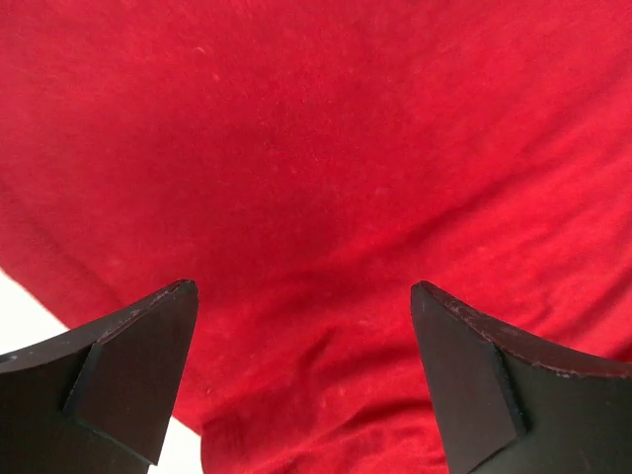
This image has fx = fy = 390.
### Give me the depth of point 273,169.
17.4 cm

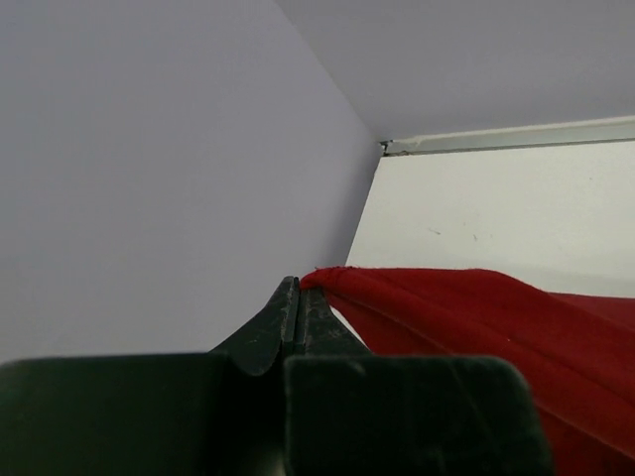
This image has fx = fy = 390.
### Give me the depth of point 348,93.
60.8 cm

